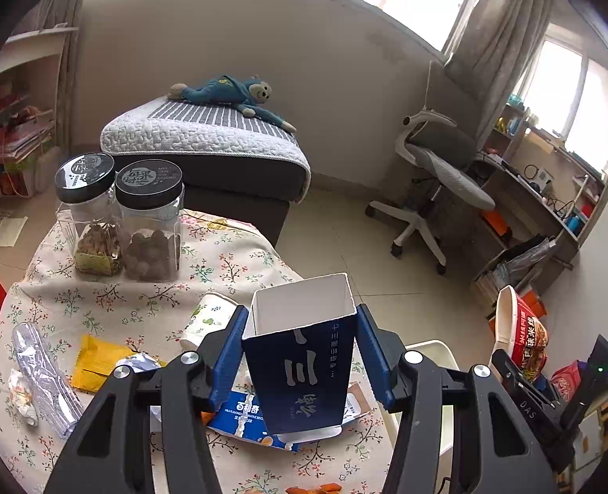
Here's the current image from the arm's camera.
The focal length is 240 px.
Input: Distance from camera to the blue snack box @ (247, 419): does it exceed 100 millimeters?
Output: yes
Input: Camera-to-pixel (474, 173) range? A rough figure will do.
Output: Pixel (474, 173) sits about 1233 millimeters away.
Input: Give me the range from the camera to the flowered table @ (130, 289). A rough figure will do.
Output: Roughly 273 millimeters from the viewpoint.
